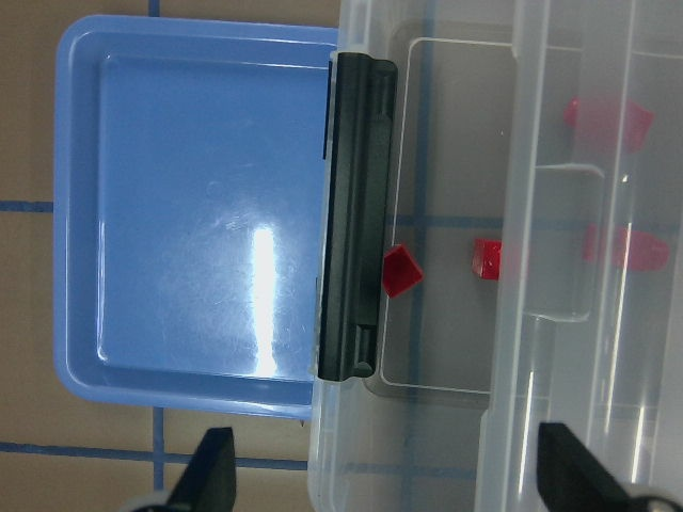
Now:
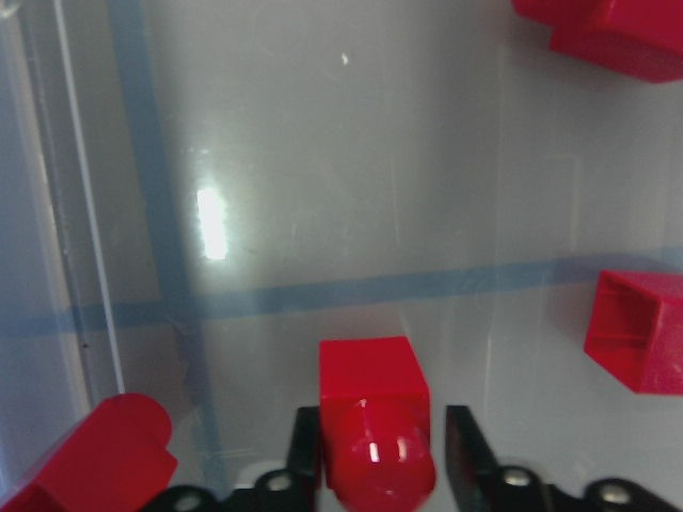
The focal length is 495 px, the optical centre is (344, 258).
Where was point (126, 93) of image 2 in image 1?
[419, 136]
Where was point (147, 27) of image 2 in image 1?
[432, 114]
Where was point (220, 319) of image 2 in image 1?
[435, 226]
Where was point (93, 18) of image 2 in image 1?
[414, 109]
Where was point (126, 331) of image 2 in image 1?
[398, 226]
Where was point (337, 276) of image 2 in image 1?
[484, 215]
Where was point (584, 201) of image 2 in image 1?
[587, 197]
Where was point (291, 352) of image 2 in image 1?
[461, 244]
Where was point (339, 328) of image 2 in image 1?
[482, 236]
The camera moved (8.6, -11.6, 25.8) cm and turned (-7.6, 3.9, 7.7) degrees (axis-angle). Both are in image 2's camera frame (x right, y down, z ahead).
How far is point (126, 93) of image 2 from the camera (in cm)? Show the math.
Match in image 1: (419, 136)
Lens distortion: small
With the camera's turn undone = (419, 136) rotated by (7.6, -3.9, -7.7) degrees = (365, 58)
Shift in x = 365 − 126 = 239 px
Pixels from centre = 365 − 344 = 21 px
Depth = (focal length × move right − pixels from centre × move ahead) / shift = (495 × 8.6 − 21 × 25.8) / 239 = (4257 − 541.8) / 239 = 3715.2 / 239 = 15.5 cm
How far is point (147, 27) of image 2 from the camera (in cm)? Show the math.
Match in image 1: (432, 114)
Lens distortion: small
With the camera's turn undone = (432, 114) rotated by (7.6, -3.9, -7.7) degrees = (376, 32)
Shift in x = 376 − 147 = 229 px
Pixels from centre = 376 − 344 = 32 px
Depth = (focal length × move right − pixels from centre × move ahead) / shift = (495 × 8.6 − 32 × 25.8) / 229 = (4257 − 825.6) / 229 = 3431.4 / 229 = 15.0 cm
